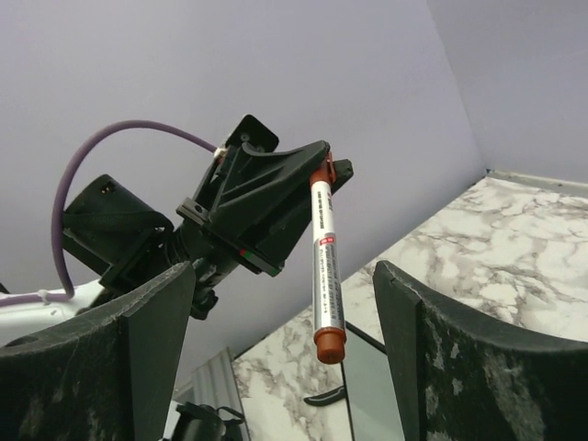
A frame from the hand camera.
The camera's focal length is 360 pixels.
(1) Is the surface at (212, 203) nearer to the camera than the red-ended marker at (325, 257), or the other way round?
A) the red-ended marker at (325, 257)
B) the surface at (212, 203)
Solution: A
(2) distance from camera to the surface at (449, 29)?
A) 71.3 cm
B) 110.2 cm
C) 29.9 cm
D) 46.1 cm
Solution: A
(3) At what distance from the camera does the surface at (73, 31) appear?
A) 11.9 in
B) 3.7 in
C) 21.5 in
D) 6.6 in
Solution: C
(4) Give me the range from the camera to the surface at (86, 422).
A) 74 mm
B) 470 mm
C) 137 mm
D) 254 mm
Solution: A
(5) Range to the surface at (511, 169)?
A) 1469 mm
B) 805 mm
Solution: B
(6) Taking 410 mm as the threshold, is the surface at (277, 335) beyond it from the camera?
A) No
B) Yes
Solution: B
